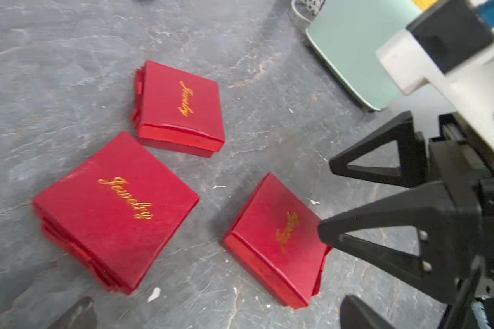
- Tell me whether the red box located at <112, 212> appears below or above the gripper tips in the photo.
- The red box located at <112, 212> appears above the gripper tips in the photo.
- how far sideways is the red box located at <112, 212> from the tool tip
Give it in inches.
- Best guess: 2.9 inches to the left.
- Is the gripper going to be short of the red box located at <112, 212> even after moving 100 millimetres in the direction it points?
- no
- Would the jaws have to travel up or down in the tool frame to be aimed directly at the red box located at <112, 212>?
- Move down.
